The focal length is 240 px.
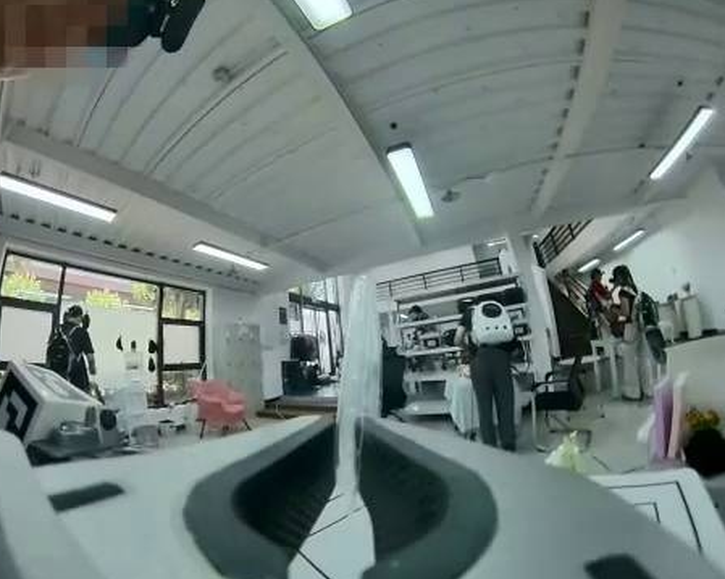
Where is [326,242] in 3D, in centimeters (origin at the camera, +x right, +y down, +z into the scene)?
(-55.5, -73.7, 377.3)

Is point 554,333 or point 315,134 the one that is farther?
point 554,333

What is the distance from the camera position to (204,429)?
3.104 meters

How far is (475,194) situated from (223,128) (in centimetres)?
292.3

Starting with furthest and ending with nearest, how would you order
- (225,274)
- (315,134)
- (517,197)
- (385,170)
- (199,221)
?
(225,274), (517,197), (199,221), (385,170), (315,134)

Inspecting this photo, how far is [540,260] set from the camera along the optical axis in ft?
15.651

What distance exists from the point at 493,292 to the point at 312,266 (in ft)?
9.385

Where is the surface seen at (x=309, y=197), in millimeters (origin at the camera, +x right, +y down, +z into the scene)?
(-603, -1055, 2669)

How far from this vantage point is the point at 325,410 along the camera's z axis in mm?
3581

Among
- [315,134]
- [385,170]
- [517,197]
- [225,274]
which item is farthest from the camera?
[225,274]

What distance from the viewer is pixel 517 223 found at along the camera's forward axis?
3.492 m

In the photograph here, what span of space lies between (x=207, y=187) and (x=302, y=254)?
6.307 feet

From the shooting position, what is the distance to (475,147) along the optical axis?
217.4cm

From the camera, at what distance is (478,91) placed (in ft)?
5.087

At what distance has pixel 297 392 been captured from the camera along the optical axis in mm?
4359

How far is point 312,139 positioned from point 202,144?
3.103 ft

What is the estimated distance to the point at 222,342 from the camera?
3841mm

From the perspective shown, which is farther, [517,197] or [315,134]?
[517,197]

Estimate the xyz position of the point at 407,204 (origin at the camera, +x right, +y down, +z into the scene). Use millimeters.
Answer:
(538, -1020, 2814)

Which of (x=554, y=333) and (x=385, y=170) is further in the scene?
(x=554, y=333)

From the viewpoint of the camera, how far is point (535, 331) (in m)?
2.963

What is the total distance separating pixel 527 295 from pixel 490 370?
1.842 metres

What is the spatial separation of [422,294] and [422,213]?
1368 millimetres
